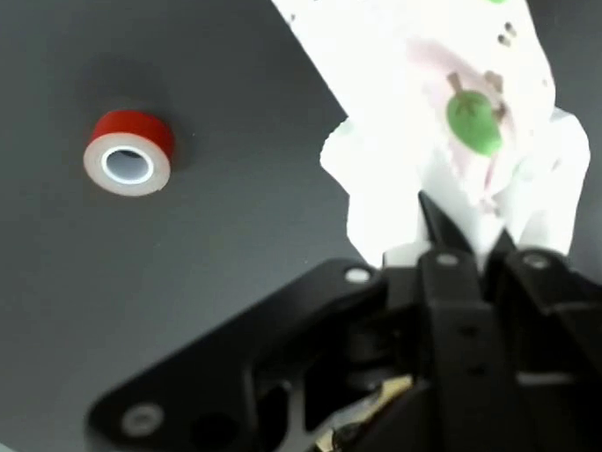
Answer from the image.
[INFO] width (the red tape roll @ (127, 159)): 4.9 centimetres
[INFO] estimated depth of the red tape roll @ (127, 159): 40.9 centimetres
